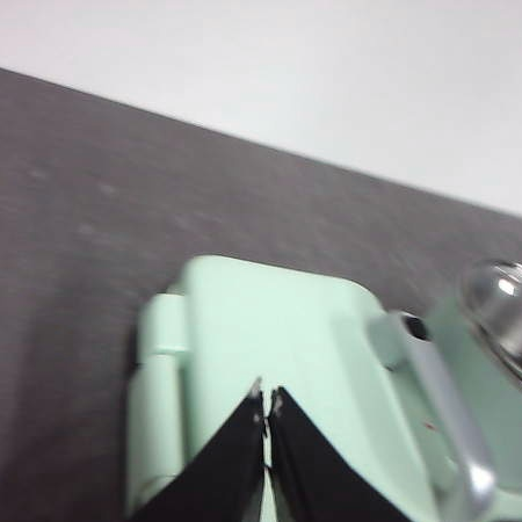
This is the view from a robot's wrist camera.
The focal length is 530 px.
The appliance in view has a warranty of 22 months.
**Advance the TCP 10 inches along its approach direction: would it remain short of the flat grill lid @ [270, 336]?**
No.

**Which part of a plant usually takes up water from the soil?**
The roots

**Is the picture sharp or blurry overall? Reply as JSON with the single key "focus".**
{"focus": "blurry"}

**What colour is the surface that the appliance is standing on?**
The surface is dark grey-brown.

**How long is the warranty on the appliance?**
The appliance's warranty is 22 months.

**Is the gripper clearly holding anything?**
No, nothing clearly held

